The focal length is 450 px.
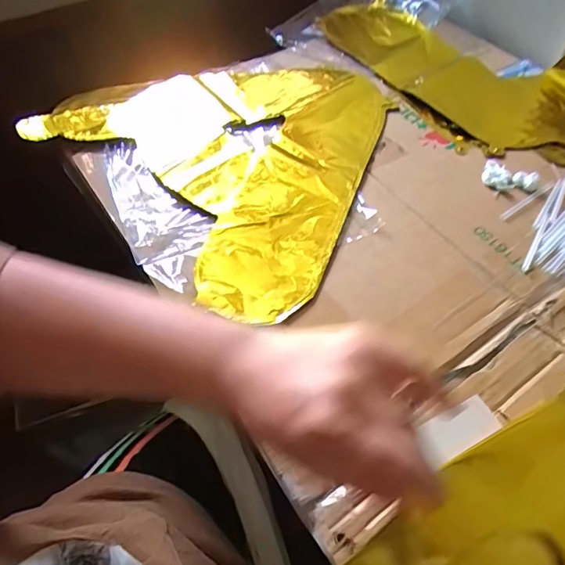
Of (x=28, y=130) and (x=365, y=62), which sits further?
(x=365, y=62)

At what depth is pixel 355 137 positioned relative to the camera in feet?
1.681

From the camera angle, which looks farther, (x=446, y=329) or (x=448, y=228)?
(x=448, y=228)

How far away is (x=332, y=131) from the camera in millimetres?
514

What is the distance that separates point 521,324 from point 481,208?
0.443ft

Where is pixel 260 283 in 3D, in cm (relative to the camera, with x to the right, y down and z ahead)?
(-1.9, 0.1, 39.5)

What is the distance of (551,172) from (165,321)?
1.471 ft

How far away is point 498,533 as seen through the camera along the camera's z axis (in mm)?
247

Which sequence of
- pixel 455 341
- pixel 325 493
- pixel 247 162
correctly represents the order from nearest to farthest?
pixel 325 493, pixel 455 341, pixel 247 162

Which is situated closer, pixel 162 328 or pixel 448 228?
pixel 162 328

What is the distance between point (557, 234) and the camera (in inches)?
17.19

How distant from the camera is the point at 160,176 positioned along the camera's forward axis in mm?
465

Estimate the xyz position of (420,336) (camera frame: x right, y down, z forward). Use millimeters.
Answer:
(114, 45, 371)

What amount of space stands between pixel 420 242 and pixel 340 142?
15.5 cm

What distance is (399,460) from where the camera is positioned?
0.663 feet

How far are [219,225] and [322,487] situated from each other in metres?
0.249

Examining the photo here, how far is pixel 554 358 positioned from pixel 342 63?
1.516 feet

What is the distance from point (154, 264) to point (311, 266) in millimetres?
143

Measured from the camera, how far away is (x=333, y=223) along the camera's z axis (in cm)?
43.6

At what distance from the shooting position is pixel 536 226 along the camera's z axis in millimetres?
443

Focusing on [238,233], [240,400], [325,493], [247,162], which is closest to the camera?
[240,400]

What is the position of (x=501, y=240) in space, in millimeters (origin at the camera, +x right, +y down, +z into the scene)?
(211, -40, 434)

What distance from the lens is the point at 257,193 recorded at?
0.457 metres
